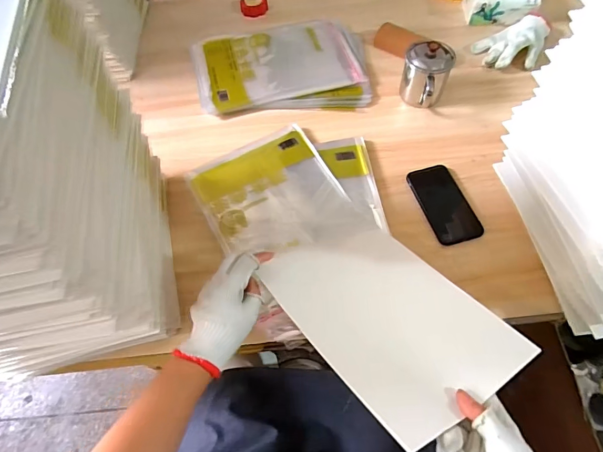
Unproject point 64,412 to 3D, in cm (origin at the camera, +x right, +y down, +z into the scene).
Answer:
(-80.2, 63.3, 130.3)

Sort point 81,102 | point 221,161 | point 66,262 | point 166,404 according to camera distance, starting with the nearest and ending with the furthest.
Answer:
1. point 66,262
2. point 81,102
3. point 166,404
4. point 221,161

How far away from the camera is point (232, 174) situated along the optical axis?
2.263ft

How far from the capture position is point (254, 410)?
1.798 ft

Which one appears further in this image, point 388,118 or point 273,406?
point 388,118

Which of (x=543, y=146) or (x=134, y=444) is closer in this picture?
(x=134, y=444)

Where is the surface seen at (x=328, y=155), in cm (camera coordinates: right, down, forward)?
(4.9, -12.9, 70.4)

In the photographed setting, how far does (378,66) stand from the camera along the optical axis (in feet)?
2.653

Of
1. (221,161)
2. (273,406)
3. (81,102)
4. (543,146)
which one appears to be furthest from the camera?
(221,161)

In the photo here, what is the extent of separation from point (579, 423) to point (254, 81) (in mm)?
958

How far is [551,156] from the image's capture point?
0.490m

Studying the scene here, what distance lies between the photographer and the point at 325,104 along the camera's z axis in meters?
0.766

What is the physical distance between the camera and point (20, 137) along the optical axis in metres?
0.245

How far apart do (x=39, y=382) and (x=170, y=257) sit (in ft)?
3.613

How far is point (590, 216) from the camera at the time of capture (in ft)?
1.466

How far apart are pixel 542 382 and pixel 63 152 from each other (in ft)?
3.177

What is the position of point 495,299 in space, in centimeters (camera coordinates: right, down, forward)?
(28.9, 10.9, 57.4)

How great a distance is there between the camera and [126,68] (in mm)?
808

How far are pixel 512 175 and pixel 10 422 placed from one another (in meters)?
1.604

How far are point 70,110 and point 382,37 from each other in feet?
2.332

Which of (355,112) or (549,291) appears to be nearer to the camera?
(549,291)

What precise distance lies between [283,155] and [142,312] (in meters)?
0.381

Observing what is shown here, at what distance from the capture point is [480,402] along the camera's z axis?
0.388 meters
